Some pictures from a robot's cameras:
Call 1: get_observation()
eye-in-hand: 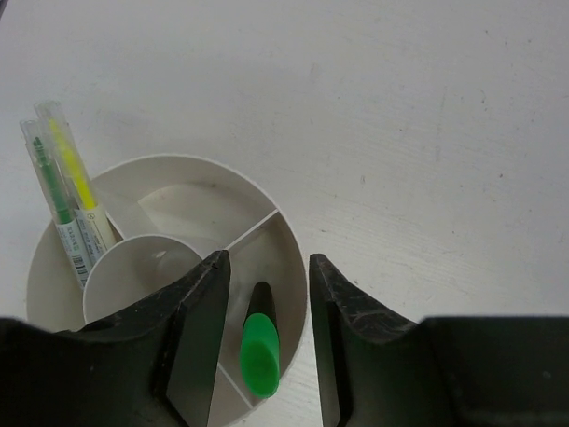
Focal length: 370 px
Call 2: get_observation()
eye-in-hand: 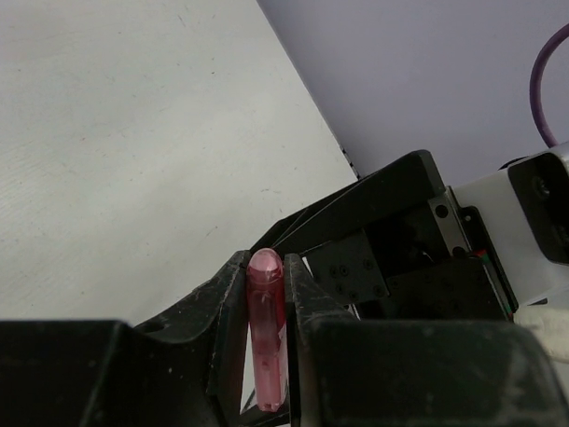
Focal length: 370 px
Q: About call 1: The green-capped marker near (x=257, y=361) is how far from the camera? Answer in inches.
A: Approximately 6.7 inches.
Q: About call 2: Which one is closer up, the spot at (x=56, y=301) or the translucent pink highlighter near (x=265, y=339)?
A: The translucent pink highlighter near (x=265, y=339).
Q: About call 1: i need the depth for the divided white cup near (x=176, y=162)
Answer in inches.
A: Approximately 8.0 inches.
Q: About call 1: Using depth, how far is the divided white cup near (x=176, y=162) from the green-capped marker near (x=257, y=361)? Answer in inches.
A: Approximately 4.5 inches.
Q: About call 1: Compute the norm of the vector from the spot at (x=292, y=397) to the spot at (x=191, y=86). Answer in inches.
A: Approximately 10.1 inches.
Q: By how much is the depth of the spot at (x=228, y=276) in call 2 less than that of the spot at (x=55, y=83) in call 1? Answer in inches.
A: 7.1 inches.
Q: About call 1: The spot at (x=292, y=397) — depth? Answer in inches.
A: Approximately 10.8 inches.
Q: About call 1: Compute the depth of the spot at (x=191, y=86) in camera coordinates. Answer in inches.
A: Approximately 11.6 inches.
